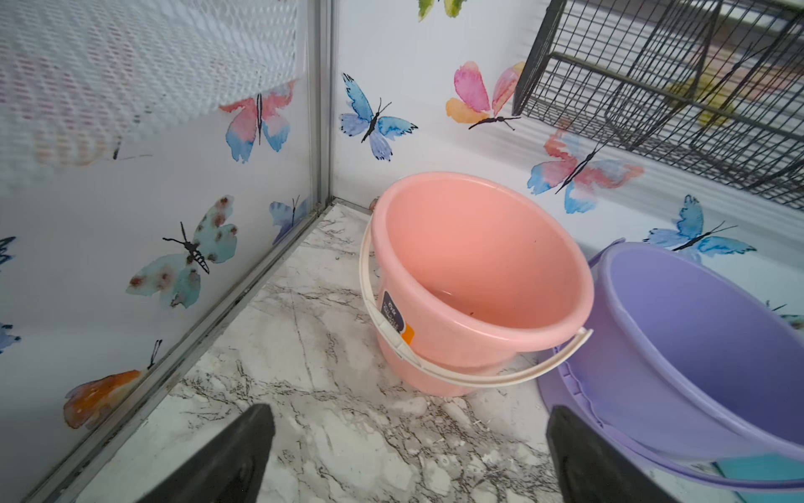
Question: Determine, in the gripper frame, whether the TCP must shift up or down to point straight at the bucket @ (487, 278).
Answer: down

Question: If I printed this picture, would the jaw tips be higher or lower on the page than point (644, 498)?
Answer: higher

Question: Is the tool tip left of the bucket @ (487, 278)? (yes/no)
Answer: yes

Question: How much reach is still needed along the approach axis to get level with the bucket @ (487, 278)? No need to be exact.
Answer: roughly 266 mm

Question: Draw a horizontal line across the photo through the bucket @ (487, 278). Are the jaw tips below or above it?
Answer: below

